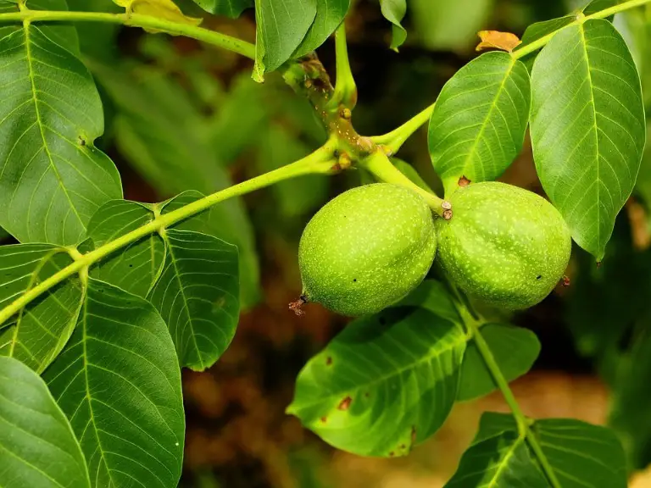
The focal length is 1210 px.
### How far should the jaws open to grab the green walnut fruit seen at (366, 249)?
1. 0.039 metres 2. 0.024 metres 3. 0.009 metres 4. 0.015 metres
1. 0.039 metres

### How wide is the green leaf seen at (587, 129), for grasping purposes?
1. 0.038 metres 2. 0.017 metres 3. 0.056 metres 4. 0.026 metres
1. 0.038 metres

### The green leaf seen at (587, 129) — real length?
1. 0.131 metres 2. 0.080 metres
2. 0.080 metres

